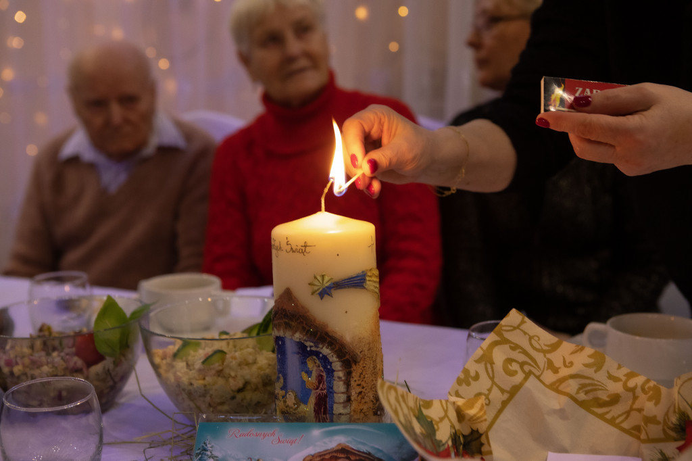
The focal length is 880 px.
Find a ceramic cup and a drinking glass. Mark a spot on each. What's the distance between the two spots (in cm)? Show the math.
Ceramic cup: at (183, 293), depth ≈ 94.4 cm
Drinking glass: at (60, 300), depth ≈ 89.5 cm
Gap across the image ≈ 11.6 cm
Depth gap = 94.4 - 89.5 = 4.9 cm
Straight-line distance = sqrt(gap across the image^2 + depth gap^2) = sqrt(11.6^2 + 4.9^2) = 12.6 cm
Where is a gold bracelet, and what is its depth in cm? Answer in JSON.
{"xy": [461, 171], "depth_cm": 89.4}
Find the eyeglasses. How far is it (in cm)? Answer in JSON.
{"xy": [494, 21], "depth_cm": 152.3}
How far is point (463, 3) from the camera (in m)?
1.807
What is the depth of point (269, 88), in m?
1.525
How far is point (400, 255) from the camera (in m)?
1.386
